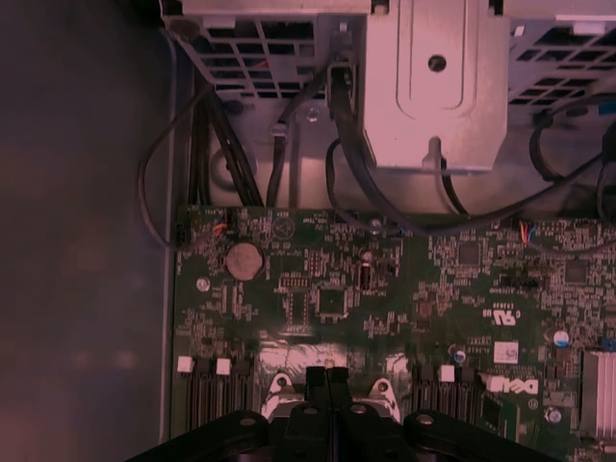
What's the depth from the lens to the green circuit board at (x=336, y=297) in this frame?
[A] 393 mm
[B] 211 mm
[B]
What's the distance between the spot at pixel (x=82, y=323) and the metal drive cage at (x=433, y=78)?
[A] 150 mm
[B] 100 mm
[A]
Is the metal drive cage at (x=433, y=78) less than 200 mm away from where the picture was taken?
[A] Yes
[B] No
[A]
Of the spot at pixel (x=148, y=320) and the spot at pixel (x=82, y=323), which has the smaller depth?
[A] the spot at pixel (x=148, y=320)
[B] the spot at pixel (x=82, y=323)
[B]
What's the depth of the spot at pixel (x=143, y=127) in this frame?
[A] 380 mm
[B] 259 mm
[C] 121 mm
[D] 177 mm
[D]
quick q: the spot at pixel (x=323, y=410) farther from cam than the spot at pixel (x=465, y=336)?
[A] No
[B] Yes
[A]
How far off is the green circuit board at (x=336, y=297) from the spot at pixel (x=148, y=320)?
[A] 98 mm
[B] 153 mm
[A]
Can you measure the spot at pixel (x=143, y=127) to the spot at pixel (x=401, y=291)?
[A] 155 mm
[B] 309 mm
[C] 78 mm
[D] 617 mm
[A]
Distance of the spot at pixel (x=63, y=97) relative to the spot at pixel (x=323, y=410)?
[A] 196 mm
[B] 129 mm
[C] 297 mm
[B]
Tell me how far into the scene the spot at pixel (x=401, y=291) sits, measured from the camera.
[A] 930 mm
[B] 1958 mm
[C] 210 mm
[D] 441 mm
[C]
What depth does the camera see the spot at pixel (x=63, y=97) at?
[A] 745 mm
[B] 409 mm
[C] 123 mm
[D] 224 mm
[C]
